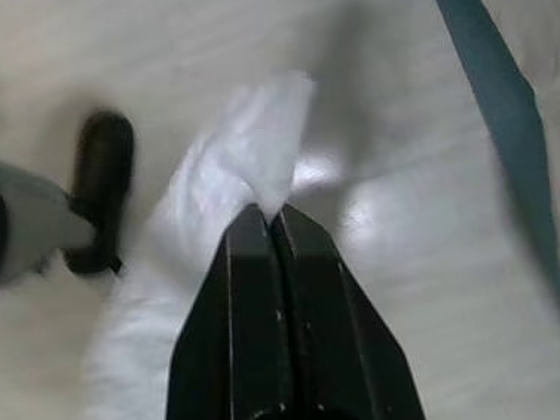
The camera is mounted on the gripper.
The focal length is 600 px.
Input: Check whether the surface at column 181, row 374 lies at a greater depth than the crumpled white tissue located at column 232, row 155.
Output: No
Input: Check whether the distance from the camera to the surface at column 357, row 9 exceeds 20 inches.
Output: Yes
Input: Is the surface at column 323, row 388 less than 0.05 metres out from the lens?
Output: No
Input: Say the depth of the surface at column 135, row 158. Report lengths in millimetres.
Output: About 669 millimetres
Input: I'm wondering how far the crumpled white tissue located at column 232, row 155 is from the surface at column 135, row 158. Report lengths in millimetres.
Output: About 576 millimetres
